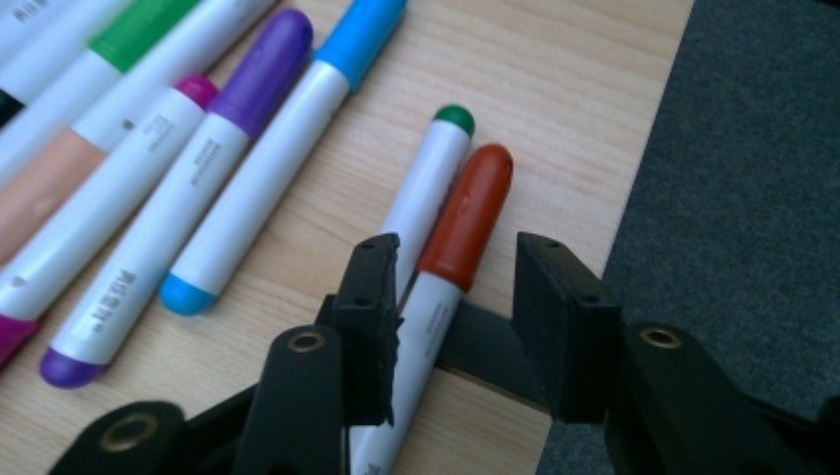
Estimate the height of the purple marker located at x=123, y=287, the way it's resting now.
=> 0.016 m.
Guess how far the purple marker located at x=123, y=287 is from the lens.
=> 0.122 m.
